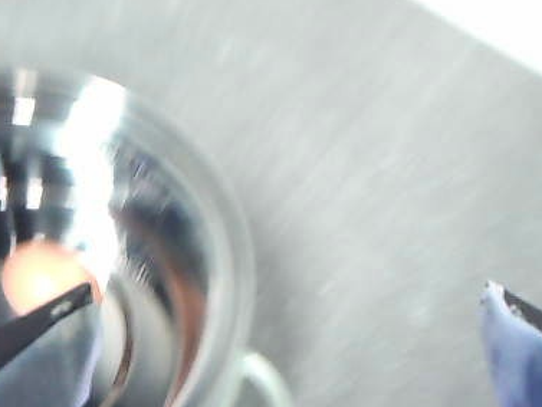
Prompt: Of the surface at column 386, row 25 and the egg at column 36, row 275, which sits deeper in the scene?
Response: The surface at column 386, row 25.

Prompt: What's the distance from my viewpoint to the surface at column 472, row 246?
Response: Around 53.1 centimetres.

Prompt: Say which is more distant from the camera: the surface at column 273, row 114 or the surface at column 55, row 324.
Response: The surface at column 273, row 114.

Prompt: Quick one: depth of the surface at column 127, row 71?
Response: Around 54.7 centimetres.

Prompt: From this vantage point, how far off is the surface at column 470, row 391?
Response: Around 46.2 centimetres.

